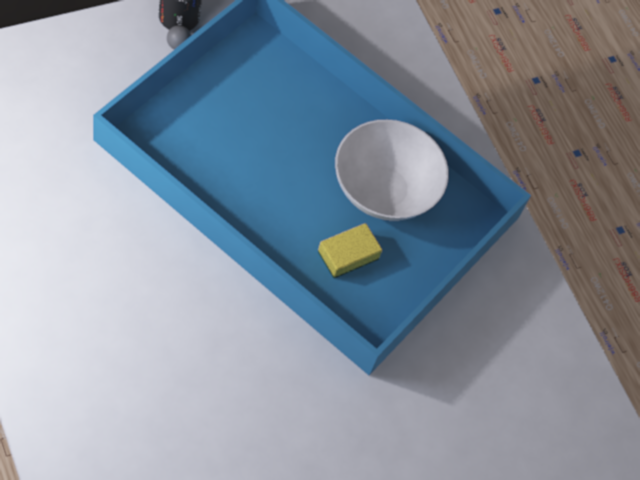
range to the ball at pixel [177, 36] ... 2.32 metres
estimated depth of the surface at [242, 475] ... 2.00 metres
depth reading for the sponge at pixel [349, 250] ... 2.17 metres
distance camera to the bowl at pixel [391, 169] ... 2.29 metres
